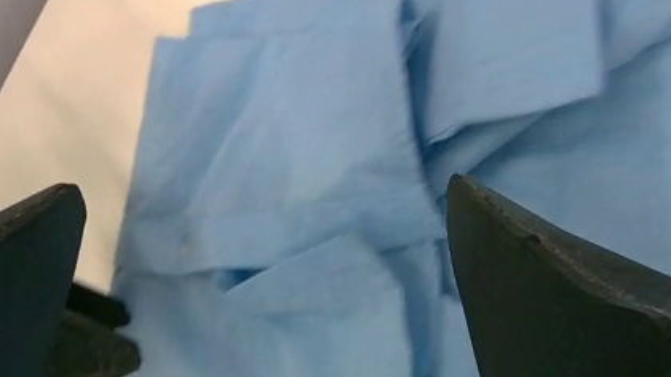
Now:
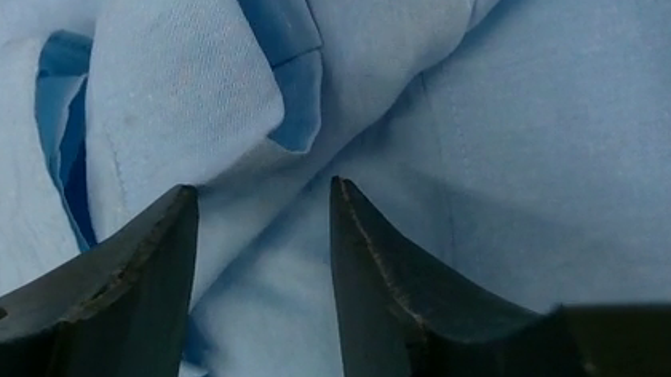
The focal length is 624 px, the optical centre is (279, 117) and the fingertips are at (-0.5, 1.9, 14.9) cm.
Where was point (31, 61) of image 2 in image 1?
[390, 7]
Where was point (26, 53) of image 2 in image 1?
[385, 2]
